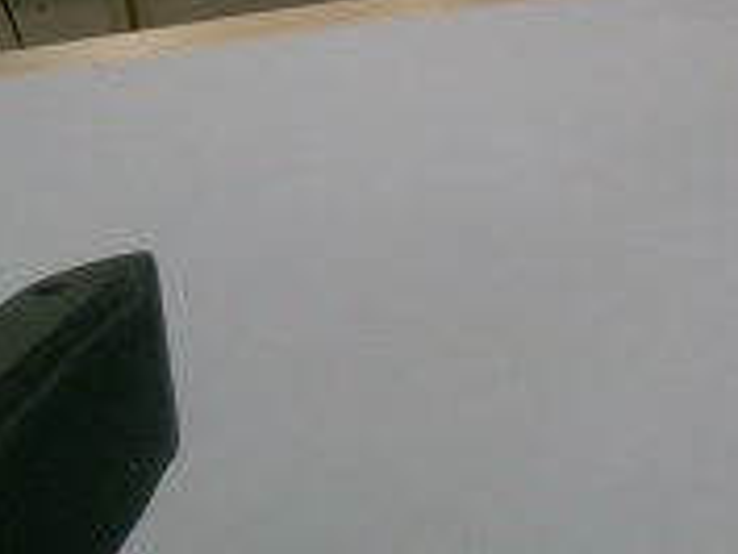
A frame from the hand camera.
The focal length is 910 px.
Checking: how far is pixel x=39, y=85 from my camera right now? No need to be exact. Answer in a sentence.

It's 415 mm away.

Of pixel x=248, y=256 and pixel x=60, y=531, which has the smaller depth? Tell me briefly.

Closer: pixel x=60, y=531

Between pixel x=477, y=268 and pixel x=248, y=256, how far is it? No need to be exact. Tell me briefly.

About 74 mm, straight-line.

